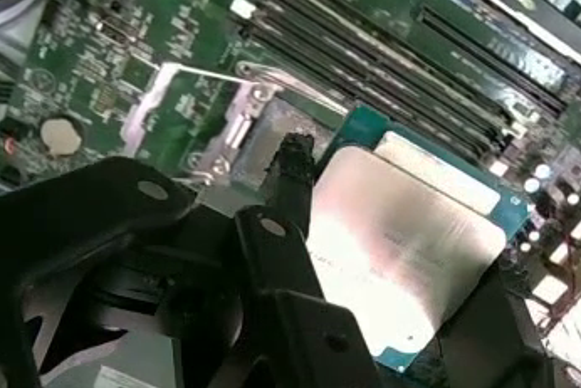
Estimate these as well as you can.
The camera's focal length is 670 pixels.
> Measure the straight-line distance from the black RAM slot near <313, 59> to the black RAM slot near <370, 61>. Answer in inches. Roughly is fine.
Approximately 1 in.
